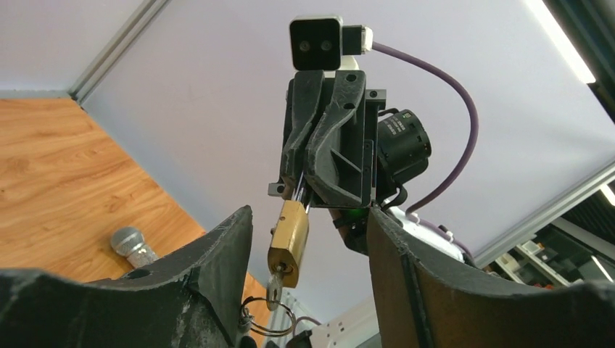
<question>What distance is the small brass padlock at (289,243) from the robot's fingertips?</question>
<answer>2.9 centimetres</answer>
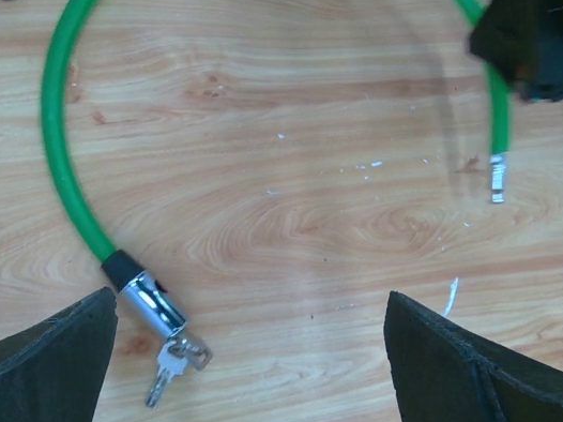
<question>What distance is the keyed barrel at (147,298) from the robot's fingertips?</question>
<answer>13.2 centimetres</answer>
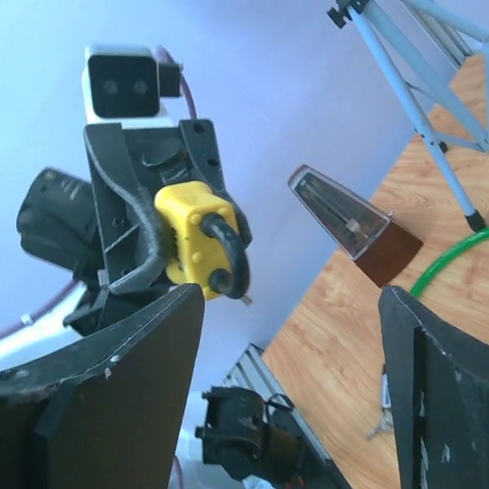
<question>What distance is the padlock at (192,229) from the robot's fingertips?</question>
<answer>5.6 centimetres</answer>
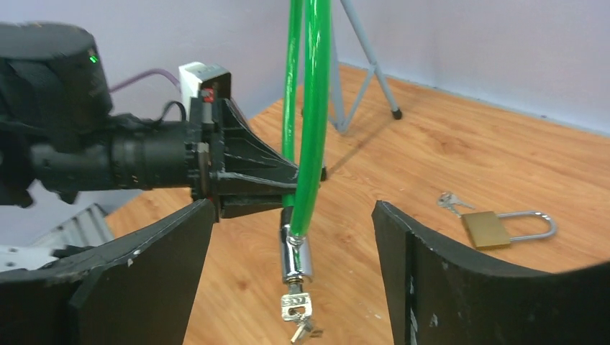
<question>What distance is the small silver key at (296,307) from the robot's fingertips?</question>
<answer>7.6 centimetres</answer>
